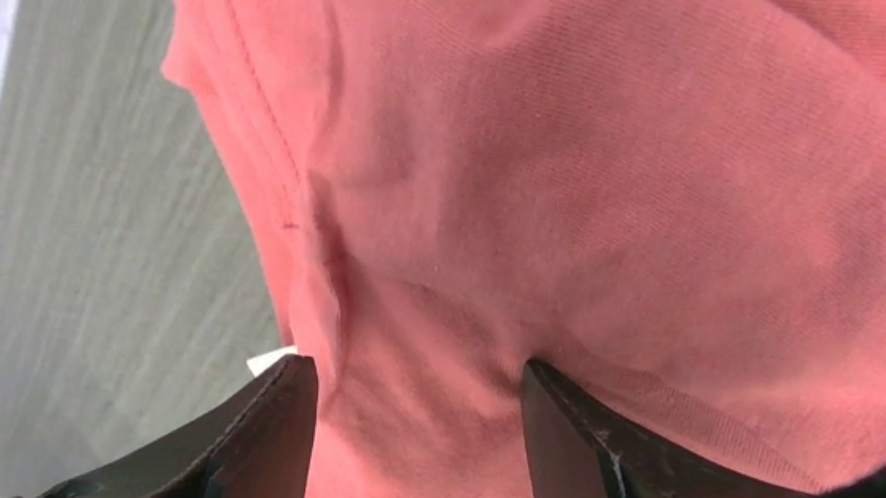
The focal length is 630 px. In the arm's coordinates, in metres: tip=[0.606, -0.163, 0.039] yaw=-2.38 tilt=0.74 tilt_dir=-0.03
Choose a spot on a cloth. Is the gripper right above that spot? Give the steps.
Cloth: pixel (633, 161)
Where the gripper would land: (432, 359)
Offset right in the image ≈ 0.043 m
Offset up in the image ≈ 0.053 m
Image right, in the arm's axes = (cos(yaw), sin(yaw)) = (cos(-2.38), sin(-2.38)) = (-0.724, -0.690)
Image up, in the arm's axes = (-sin(yaw), cos(yaw)) = (0.690, -0.724)
Move = offset right * image right + offset up * image up = 0.043 * (-0.724, -0.690) + 0.053 * (0.690, -0.724) = (0.005, -0.068) m
Target = tip + move = (0.606, -0.163) + (0.005, -0.068) = (0.611, -0.231) m
Length of the move = sqrt(0.005^2 + (-0.068)^2) = 0.068 m
Lined up (within 0.02 m)? 0.068 >= 0.02, so no
